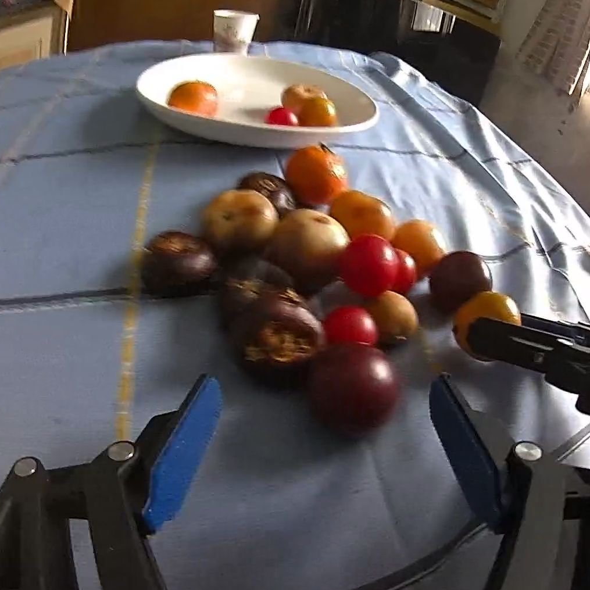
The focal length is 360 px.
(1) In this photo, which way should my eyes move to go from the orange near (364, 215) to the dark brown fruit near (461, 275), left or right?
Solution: Right.
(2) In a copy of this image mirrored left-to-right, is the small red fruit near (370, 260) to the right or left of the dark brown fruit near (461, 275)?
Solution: Right.
